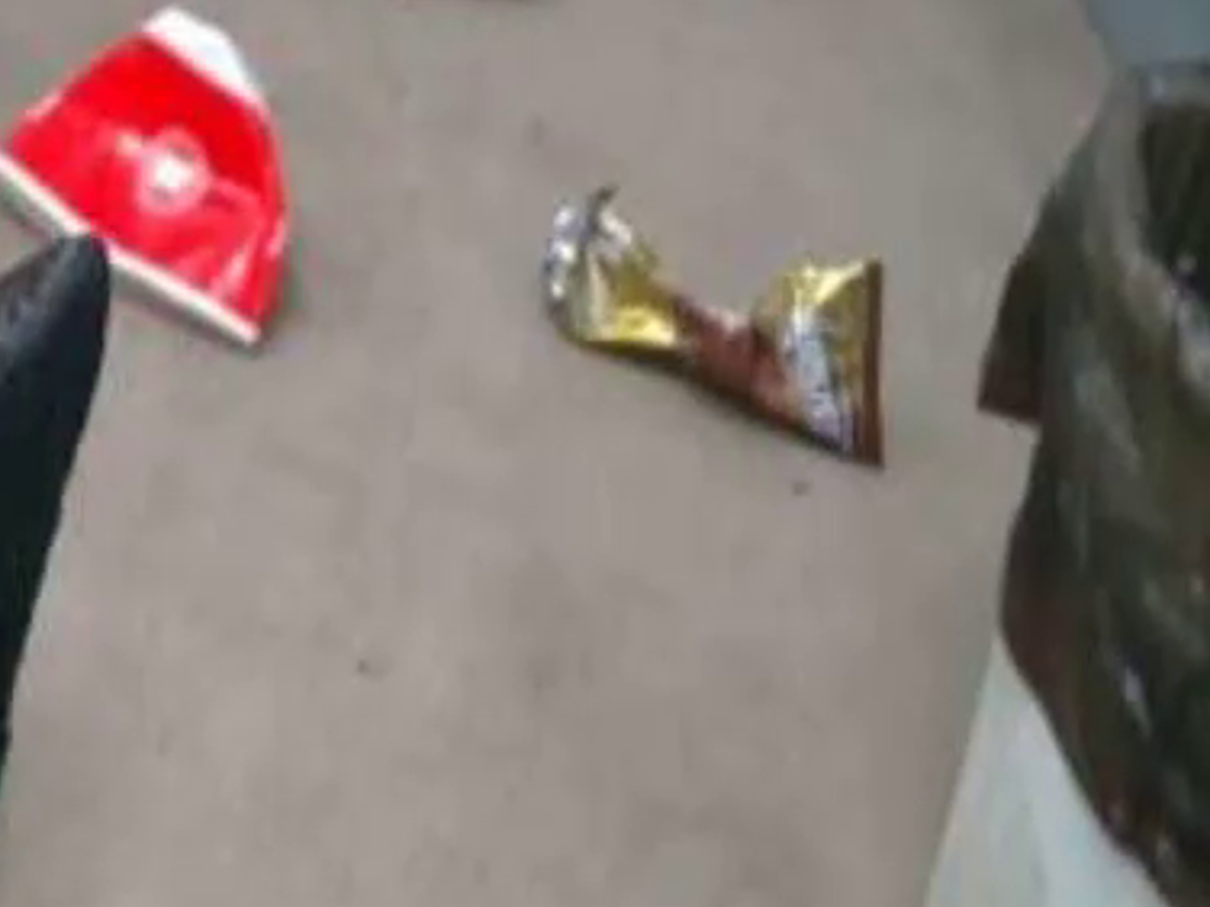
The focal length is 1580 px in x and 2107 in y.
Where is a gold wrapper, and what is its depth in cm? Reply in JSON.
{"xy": [796, 365], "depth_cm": 82.1}
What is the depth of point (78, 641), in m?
0.605
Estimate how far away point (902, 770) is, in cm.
67.0
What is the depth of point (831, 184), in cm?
105.8
